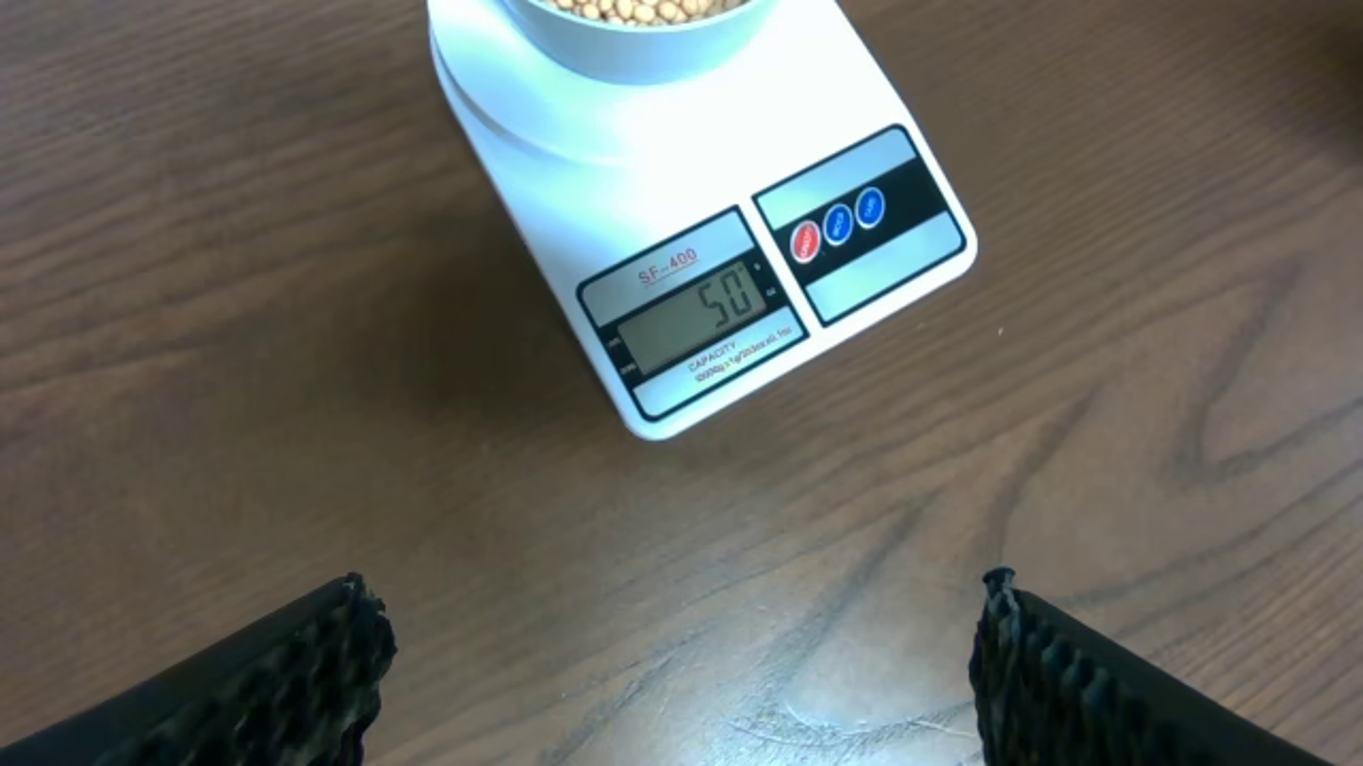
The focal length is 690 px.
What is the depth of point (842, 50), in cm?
26.6
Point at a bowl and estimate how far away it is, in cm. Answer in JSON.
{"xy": [608, 52], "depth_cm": 20.7}
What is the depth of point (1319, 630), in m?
0.26
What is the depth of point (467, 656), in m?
0.24
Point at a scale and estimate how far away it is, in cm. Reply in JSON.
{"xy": [731, 201], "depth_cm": 25.2}
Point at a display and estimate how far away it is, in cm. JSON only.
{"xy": [716, 305], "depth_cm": 24.8}
